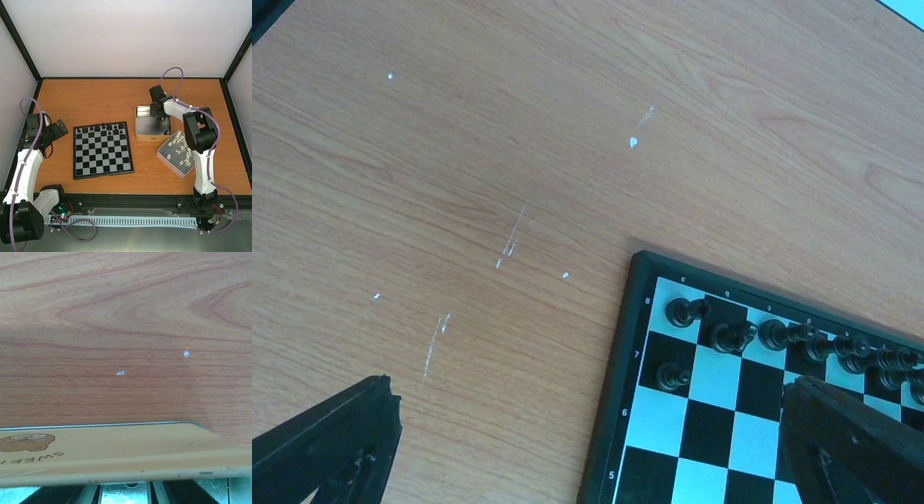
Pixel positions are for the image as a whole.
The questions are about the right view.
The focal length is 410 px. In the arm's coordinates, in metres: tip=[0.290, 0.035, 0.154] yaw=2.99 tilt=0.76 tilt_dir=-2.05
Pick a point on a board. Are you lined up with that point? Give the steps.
Board: at (722, 376)
Going straight down, the gripper lands at: (515, 385)
Gap right in the picture ~ 0.120 m
Gap up in the picture ~ 0.005 m
Picture right, in the arm's axes = (cos(yaw), sin(yaw)) = (cos(2.99), sin(2.99)) = (-0.989, 0.151)
Picture up, in the arm's axes = (-sin(yaw), cos(yaw)) = (-0.151, -0.989)
Move = gap right * picture right + gap up * picture up = 0.120 * (-0.989, 0.151) + 0.005 * (-0.151, -0.989) = (-0.119, 0.013) m
Goal = tip + move = (0.290, 0.035) + (-0.119, 0.013) = (0.171, 0.048) m
Length of the move = sqrt((-0.119)**2 + 0.013**2) = 0.120 m
Lined up (within 0.02 m)? 0.120 >= 0.02, so no
